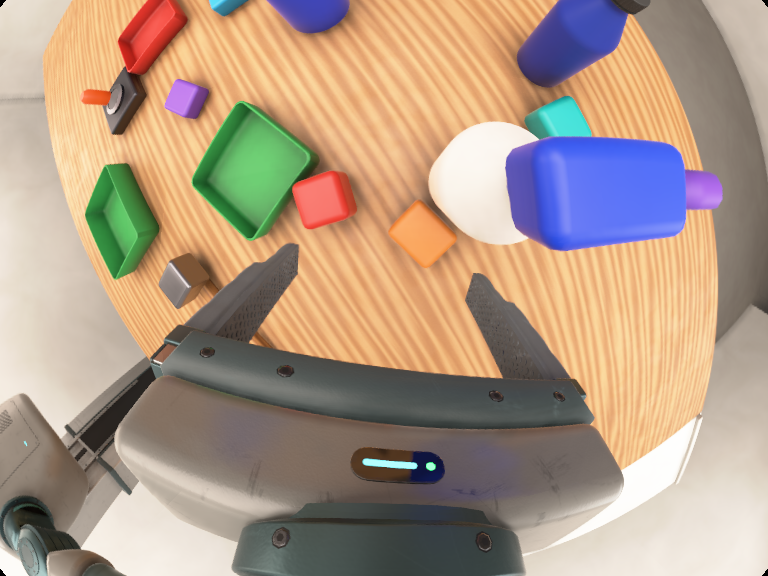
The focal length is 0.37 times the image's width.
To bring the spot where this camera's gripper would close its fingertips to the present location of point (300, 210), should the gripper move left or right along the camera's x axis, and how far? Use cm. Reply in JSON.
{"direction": "left", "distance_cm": 8.1}

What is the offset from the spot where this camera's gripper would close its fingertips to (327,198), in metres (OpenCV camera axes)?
(-0.053, -0.072, 0.046)

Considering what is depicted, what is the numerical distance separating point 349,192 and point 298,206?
53 mm

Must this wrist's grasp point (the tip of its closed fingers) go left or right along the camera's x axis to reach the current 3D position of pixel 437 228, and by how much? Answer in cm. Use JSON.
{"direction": "right", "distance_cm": 5.1}

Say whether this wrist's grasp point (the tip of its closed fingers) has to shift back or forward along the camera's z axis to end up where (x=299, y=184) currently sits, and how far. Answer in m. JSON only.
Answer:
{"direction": "forward", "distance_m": 0.045}

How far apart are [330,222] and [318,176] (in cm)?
4.6

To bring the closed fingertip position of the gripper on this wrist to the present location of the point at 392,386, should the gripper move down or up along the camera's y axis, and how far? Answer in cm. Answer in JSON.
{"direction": "down", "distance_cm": 3.7}

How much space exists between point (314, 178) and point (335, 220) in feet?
0.149

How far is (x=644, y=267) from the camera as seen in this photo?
0.915 feet

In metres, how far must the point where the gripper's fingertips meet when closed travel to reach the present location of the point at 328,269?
0.141

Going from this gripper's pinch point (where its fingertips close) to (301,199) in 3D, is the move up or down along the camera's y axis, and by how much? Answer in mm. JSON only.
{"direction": "up", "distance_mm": 73}

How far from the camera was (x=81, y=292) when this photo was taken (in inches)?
32.85

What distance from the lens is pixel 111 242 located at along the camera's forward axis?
34.1 cm

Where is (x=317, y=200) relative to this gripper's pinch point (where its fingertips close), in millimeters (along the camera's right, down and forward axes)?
(-63, -71, 48)

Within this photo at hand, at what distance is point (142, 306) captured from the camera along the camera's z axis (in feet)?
1.311

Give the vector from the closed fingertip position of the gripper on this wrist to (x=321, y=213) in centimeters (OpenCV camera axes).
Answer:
(-6.0, -5.9, 5.2)

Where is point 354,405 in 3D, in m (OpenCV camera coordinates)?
(-0.007, 0.028, 0.064)

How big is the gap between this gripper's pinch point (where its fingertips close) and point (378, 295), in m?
0.131

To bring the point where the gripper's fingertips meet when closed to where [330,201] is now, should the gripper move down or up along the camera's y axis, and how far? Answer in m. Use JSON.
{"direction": "up", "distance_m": 0.069}

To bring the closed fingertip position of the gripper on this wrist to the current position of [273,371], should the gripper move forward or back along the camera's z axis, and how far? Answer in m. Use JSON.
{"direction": "back", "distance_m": 0.139}
